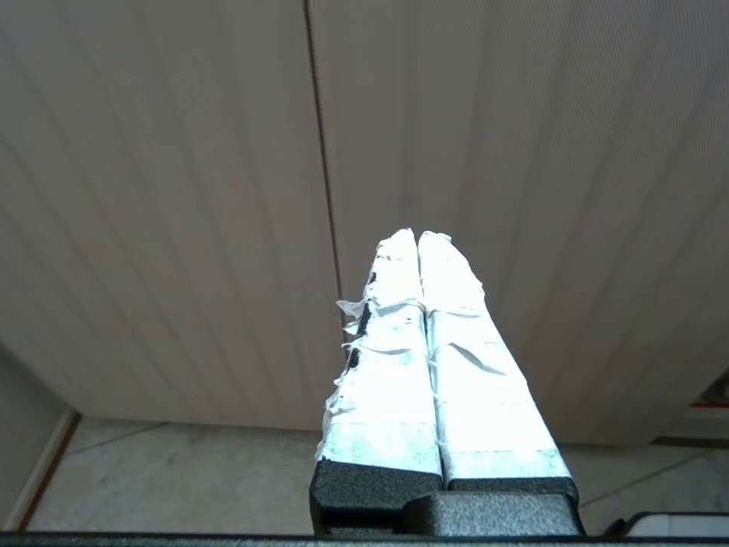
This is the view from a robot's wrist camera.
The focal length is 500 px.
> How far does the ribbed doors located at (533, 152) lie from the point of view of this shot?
345 mm
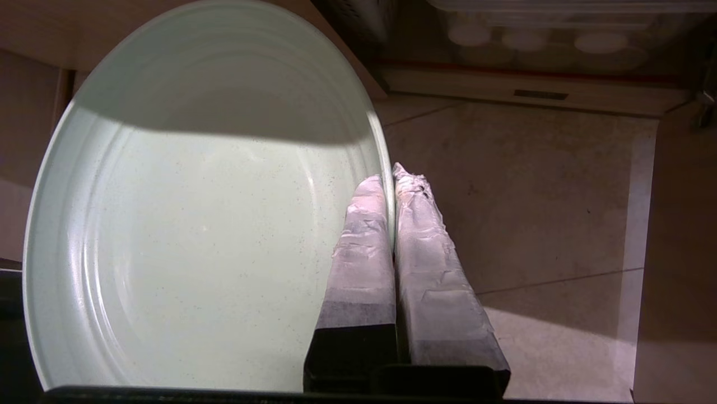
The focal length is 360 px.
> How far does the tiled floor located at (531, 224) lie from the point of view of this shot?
616 mm
